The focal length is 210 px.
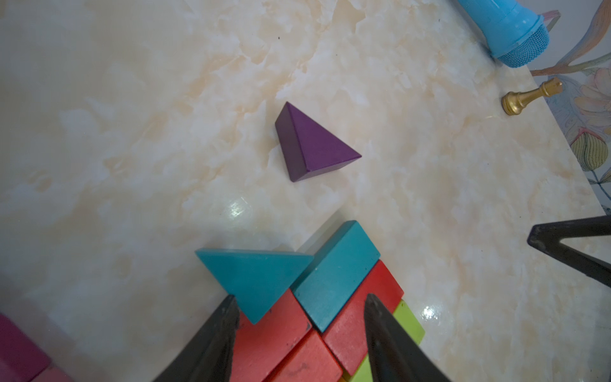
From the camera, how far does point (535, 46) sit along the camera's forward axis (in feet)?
0.83

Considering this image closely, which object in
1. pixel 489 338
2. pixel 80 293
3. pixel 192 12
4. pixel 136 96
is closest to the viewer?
pixel 80 293

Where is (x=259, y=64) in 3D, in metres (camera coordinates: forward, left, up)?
(0.155, 0.031, 0.082)

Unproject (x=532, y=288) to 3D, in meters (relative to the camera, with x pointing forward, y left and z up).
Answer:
(0.231, -0.248, -0.104)

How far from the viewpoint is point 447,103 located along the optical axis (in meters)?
0.23

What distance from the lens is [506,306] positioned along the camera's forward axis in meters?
0.21

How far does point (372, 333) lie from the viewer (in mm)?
86

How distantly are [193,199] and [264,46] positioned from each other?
11.5 cm

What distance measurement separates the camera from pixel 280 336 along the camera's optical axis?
0.376ft

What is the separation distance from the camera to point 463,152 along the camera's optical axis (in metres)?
0.23

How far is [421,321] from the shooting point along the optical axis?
0.553ft

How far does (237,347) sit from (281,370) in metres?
0.03

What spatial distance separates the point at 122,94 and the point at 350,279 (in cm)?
16.7

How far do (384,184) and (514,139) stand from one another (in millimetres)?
228

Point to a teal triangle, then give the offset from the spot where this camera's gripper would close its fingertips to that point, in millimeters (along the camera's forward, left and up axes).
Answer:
(255, 281), offset (5, 22, 8)

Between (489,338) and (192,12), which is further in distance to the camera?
(489,338)

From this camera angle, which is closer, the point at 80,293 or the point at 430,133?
the point at 80,293

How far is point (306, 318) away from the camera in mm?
121
